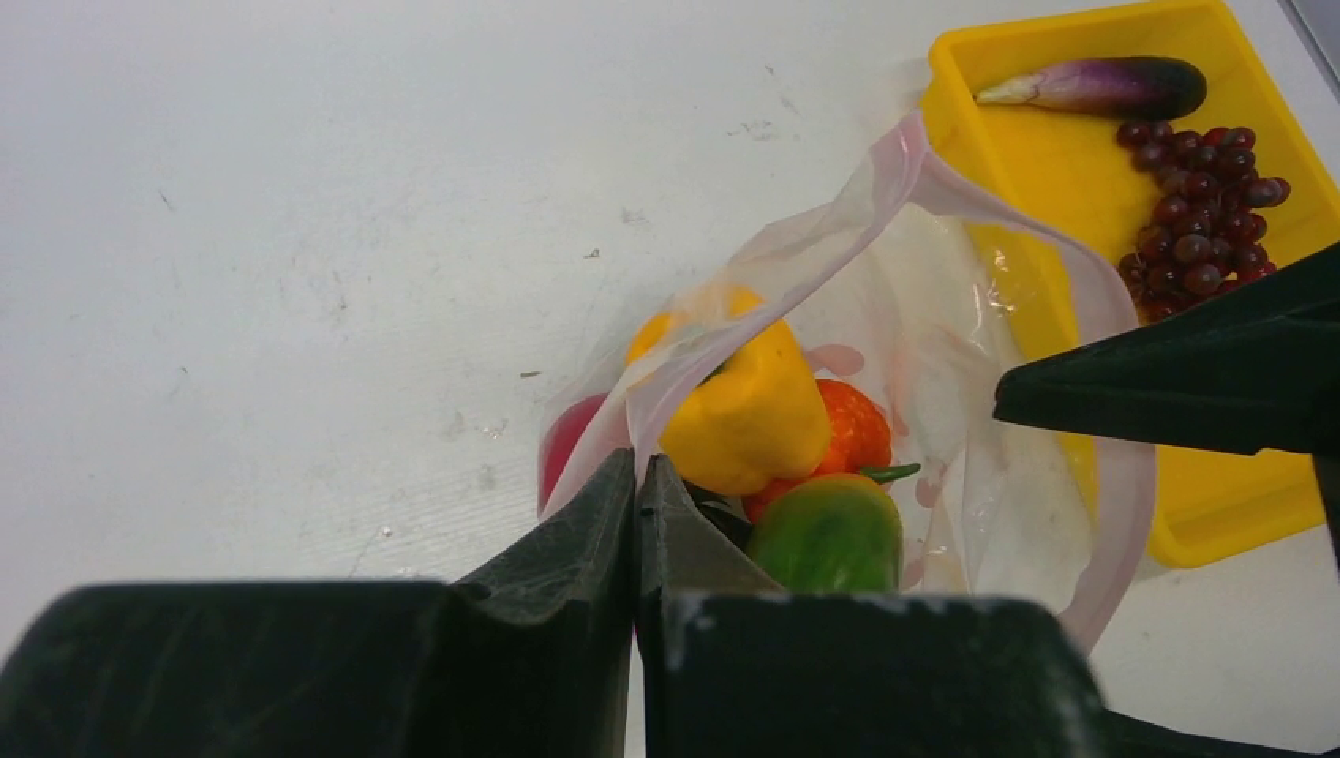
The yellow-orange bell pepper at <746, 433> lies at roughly 24 cm from the camera.
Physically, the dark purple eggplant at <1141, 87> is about 16 cm in length.
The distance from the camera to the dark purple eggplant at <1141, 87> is 50 cm.
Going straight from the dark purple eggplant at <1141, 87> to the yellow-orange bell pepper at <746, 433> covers 48 cm.
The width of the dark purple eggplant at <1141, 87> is 4 cm.
